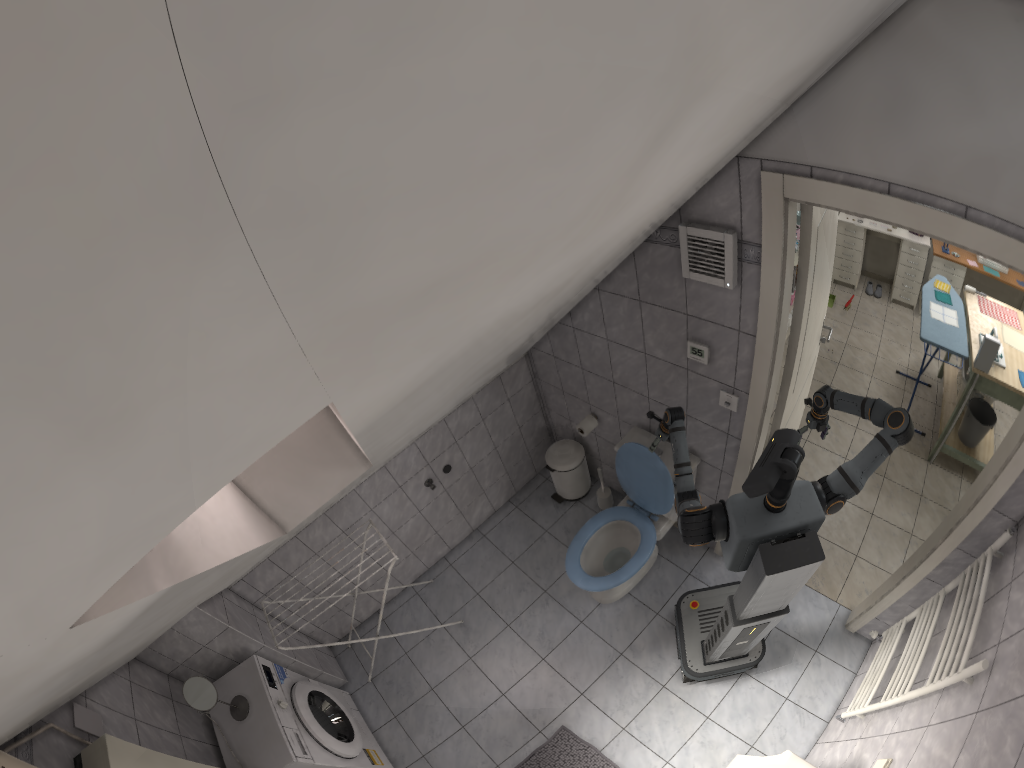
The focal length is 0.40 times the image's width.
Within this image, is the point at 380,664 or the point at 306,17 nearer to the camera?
the point at 306,17

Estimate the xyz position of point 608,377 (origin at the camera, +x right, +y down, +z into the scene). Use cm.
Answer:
(46.3, -3.1, 195.1)

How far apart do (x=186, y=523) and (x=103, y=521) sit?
79.4cm

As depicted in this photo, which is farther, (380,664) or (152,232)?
(380,664)

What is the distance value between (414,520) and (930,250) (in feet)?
17.854

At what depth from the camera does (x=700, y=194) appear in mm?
1021

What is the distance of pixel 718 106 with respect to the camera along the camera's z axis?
0.369 m

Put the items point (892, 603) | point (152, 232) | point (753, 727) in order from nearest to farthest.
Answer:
1. point (152, 232)
2. point (892, 603)
3. point (753, 727)

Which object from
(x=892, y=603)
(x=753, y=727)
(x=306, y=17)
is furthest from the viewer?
(x=753, y=727)

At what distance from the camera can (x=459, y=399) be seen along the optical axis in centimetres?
192.8

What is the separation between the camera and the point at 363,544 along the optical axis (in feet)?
6.335

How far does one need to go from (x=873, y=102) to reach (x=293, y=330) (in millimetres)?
1106

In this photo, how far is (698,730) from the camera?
1.365m

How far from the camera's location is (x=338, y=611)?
2148 mm

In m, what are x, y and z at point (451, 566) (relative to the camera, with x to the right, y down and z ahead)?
(-0.397, 1.197, 2.516)

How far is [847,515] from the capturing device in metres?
1.892

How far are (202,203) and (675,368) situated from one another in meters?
1.637

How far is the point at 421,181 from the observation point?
0.182 meters

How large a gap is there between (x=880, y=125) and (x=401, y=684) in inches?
121.87

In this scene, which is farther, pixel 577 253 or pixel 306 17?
pixel 577 253

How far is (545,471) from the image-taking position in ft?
9.596

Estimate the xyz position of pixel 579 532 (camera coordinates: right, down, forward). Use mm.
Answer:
(347, 762, 2013)

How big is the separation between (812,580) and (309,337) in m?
2.607
